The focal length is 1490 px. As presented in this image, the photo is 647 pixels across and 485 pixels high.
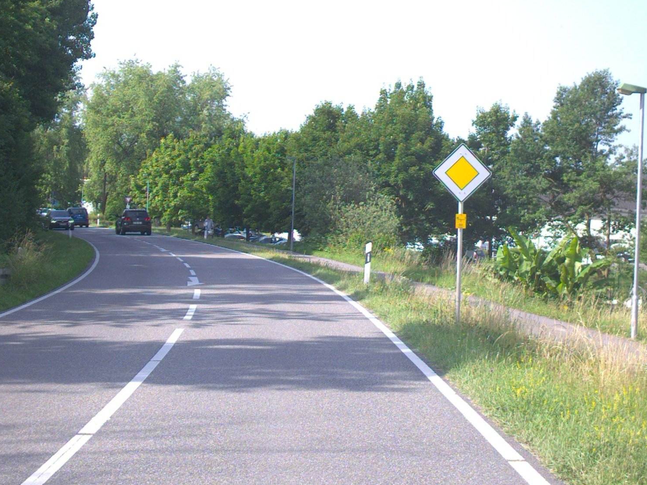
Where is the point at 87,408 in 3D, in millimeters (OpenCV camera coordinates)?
(-2019, 1411, 12716)

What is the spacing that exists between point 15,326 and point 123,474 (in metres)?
13.8

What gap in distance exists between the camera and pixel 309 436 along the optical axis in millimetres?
11243

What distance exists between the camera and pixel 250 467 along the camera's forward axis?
979cm

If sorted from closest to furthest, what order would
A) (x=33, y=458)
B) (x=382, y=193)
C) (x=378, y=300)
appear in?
(x=33, y=458)
(x=378, y=300)
(x=382, y=193)

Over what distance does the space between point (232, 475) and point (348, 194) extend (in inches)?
2609

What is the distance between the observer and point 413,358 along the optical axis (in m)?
18.1

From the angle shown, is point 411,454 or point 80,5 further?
point 80,5

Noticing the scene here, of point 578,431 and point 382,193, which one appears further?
point 382,193

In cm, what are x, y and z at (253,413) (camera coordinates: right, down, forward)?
(-59, 143, 1248)

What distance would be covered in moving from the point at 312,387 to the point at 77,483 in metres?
5.76

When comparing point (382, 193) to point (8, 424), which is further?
point (382, 193)

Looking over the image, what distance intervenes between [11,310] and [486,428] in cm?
1560

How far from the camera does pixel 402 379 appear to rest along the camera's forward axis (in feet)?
51.1

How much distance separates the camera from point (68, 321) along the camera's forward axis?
24.3m

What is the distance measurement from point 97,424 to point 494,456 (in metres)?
3.23

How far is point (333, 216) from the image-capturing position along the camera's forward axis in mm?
75165

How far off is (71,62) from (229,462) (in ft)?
209

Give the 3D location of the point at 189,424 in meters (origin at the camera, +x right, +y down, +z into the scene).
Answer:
(-1.08, 1.45, 11.93)

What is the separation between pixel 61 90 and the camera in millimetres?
70020

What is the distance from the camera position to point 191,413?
1253 cm

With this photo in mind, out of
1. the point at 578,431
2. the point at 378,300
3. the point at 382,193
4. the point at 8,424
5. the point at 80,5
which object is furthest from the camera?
the point at 382,193

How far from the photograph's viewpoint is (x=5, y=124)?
1854 inches
